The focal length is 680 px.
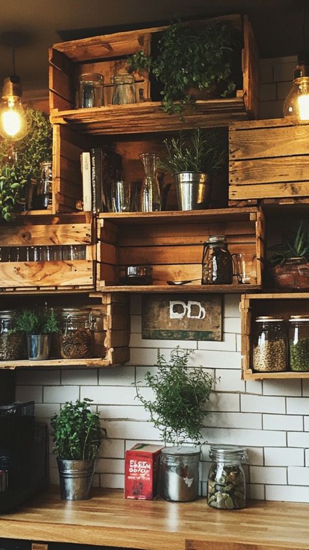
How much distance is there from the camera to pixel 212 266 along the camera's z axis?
9.10 feet

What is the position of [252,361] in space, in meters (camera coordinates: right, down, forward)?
(0.39, 0.35, 2.73)

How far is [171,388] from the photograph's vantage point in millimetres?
2904

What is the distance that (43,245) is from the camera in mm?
2957

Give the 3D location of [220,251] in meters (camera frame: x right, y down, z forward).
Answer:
(0.27, -0.10, 2.78)

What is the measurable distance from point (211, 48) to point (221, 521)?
182cm

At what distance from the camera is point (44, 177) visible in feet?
9.80

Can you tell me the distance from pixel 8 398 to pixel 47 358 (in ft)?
1.28

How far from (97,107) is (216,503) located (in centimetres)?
170

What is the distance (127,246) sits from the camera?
315 cm

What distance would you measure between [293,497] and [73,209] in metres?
1.57

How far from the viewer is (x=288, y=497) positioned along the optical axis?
114 inches

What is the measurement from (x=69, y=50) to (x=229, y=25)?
2.28ft

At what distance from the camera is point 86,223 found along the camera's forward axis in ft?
9.57

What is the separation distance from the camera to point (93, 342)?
3066mm

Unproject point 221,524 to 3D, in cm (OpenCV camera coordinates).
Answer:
(25, 93, 255)

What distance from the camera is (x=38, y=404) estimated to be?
3252mm

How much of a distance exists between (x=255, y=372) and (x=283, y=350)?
15 cm
